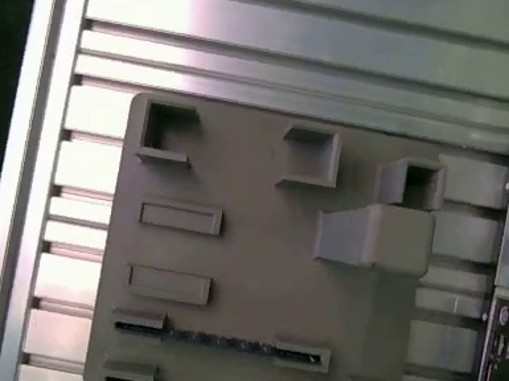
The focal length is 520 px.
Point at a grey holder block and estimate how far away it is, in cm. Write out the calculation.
Pixel: (380, 237)
Opposite edges: (368, 267), (380, 204)
Size in the image = √((380 - 368)² + (267 - 204)²) = 64 px
True size ≈ 2.8 cm
Depth = focal length · true size / size in the image = 520 · 2.8 / 64 = 22.8 cm
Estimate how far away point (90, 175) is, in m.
0.365
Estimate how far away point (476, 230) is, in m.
0.370
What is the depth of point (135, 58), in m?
0.368
